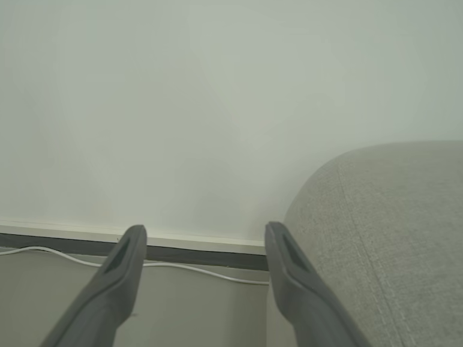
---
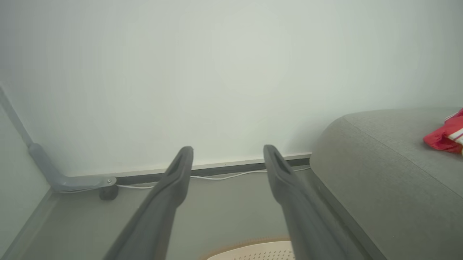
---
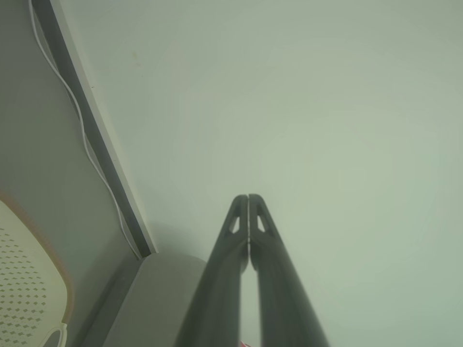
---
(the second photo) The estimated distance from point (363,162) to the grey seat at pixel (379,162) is 0.044 meters.
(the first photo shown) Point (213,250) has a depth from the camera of 0.581 meters.
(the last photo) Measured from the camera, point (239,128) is 0.659 meters away.
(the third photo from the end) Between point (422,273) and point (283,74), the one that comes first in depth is point (422,273).
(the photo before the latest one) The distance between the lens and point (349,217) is 0.530 meters.
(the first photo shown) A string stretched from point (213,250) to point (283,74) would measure 0.346 meters.
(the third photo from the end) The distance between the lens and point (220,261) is 0.598 meters.
